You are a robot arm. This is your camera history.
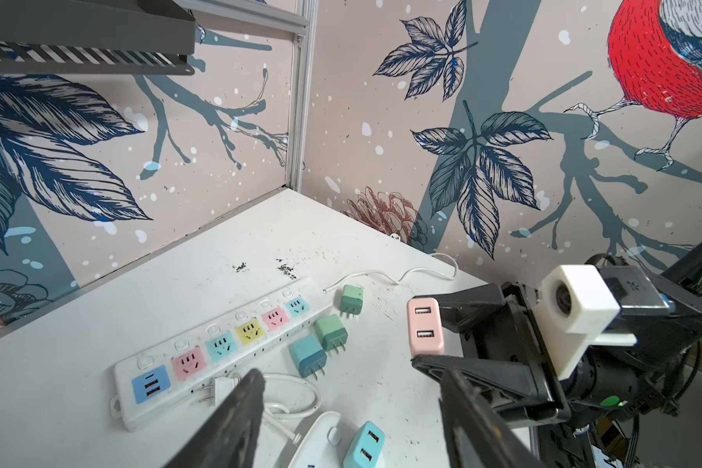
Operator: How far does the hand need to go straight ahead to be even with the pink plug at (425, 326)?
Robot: 8.8 centimetres from the fingertips.
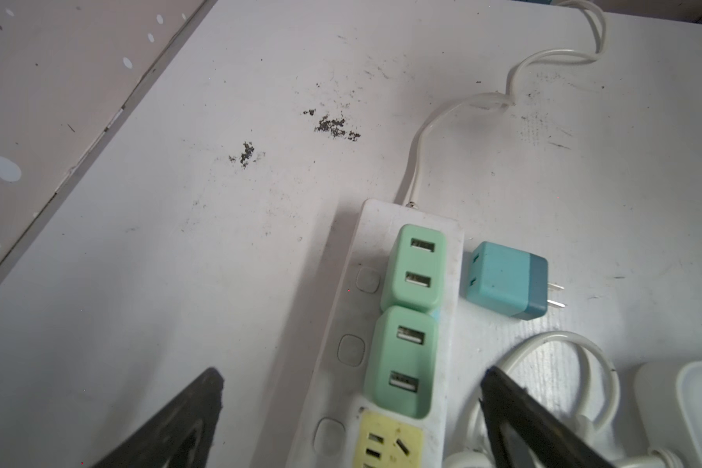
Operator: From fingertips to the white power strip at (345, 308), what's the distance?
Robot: It measures 7.4 centimetres.
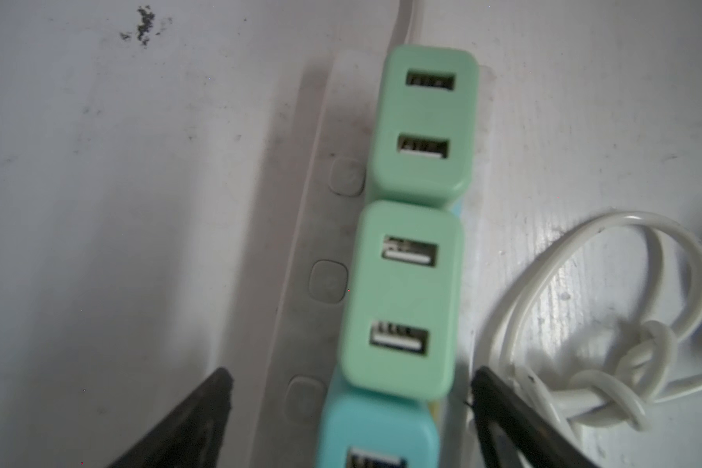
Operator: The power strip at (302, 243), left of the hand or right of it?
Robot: I'd say left.
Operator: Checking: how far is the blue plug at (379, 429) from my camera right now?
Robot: Maybe 5.6 centimetres.
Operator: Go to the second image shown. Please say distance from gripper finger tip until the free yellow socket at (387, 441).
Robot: It measures 7.5 centimetres.
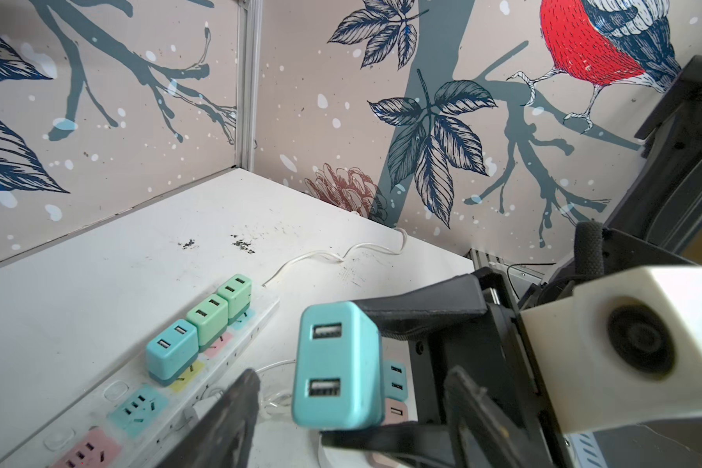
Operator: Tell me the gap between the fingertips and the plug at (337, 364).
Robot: Close to 0.7 centimetres.
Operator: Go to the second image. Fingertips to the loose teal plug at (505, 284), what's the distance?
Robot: Looks like 13.7 centimetres.
